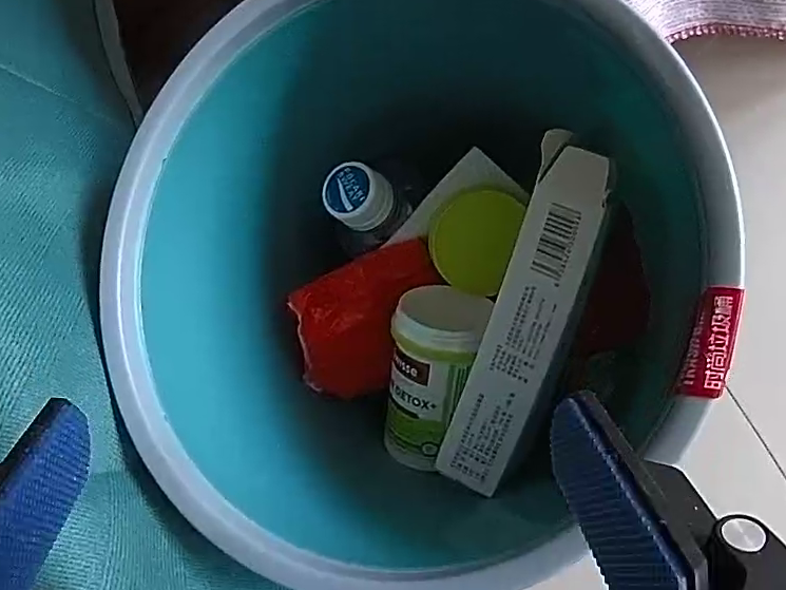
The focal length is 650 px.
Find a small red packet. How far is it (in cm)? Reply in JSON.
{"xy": [356, 326], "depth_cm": 32.7}
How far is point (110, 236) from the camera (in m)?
0.26
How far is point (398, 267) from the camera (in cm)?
32.9
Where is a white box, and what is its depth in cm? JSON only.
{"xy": [526, 334], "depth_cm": 25.6}
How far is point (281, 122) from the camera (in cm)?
30.3
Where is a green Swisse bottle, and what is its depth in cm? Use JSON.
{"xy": [426, 376], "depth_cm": 30.3}
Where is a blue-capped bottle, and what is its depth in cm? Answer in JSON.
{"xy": [358, 191], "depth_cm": 31.3}
